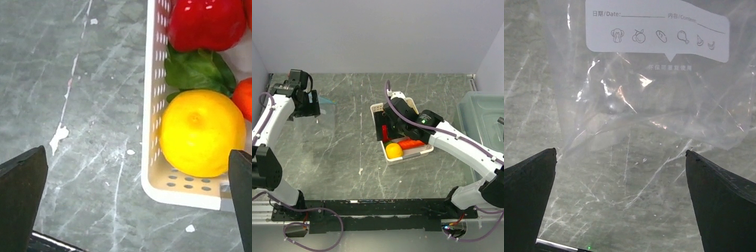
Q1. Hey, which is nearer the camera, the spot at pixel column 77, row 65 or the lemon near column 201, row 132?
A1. The lemon near column 201, row 132.

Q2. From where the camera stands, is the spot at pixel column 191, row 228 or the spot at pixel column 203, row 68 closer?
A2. The spot at pixel column 203, row 68.

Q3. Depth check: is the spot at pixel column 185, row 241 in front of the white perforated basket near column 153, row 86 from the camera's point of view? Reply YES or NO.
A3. NO.

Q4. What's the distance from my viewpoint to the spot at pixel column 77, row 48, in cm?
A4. ~34.6 cm.

